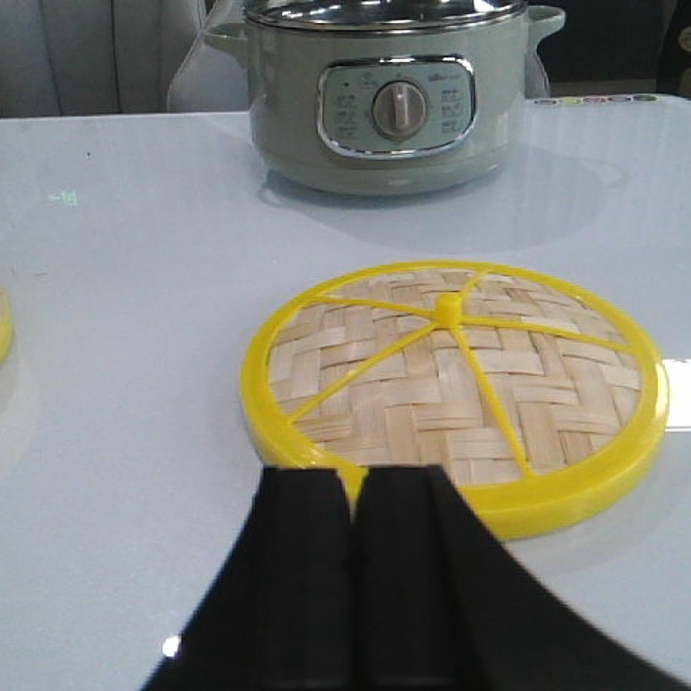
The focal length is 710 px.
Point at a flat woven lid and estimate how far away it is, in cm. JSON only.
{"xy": [454, 377], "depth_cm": 34.4}
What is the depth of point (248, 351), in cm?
39.7
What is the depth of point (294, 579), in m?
0.084
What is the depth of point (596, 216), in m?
0.573
